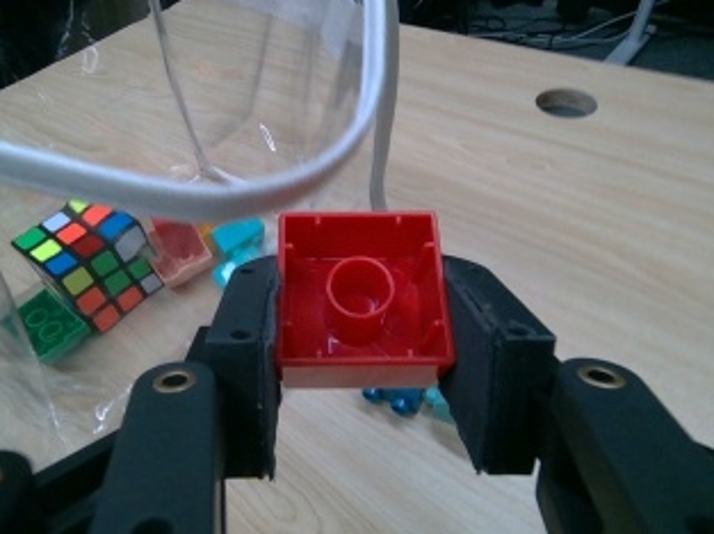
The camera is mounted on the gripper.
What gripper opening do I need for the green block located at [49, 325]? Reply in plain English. 0.026 m or so.
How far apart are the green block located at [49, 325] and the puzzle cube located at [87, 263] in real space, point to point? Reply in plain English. It comes to 0.046 m.
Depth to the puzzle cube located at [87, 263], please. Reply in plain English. It's 0.276 m away.
